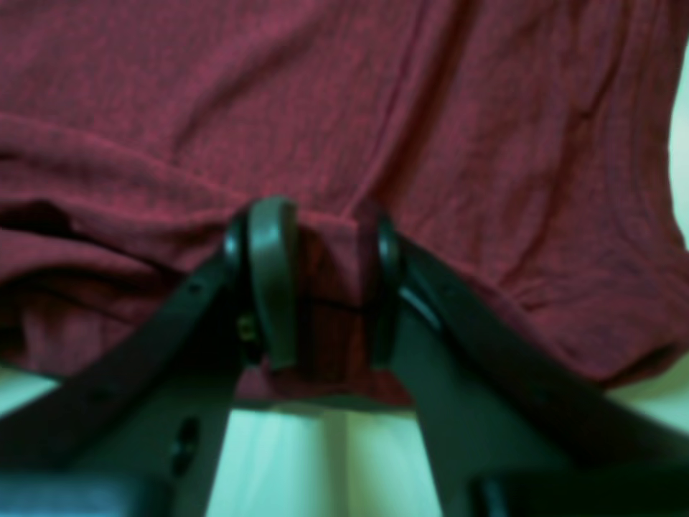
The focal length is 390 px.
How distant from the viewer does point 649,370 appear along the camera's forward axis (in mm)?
119

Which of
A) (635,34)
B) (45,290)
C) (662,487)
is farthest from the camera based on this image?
(635,34)

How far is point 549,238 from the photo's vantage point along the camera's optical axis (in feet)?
0.419

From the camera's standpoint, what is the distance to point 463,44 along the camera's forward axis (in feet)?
0.440

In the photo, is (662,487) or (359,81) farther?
(359,81)

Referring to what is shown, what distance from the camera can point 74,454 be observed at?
4.4 centimetres

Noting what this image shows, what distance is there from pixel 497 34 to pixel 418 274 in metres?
0.100

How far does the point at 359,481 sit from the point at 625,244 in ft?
0.360

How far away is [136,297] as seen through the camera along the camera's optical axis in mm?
110

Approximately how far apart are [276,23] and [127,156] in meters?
0.061

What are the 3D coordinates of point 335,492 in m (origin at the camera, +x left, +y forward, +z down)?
(0.003, 0.120, 0.072)

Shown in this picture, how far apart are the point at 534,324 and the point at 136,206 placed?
4.80 inches

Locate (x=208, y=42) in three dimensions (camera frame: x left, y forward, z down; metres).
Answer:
(0.042, 0.119, -0.067)

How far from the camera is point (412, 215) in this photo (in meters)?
0.122

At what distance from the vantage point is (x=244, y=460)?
0.118m

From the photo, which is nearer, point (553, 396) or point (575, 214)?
point (553, 396)

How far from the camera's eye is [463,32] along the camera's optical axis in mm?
135

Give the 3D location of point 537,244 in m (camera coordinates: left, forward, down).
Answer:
(-0.060, 0.126, -0.004)

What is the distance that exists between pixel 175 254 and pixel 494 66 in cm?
11.8

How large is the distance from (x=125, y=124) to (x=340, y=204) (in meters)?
0.069

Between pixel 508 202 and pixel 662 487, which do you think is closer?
pixel 662 487

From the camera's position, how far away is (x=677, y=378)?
0.136 meters

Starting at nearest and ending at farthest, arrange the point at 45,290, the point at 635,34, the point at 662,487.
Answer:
1. the point at 662,487
2. the point at 45,290
3. the point at 635,34
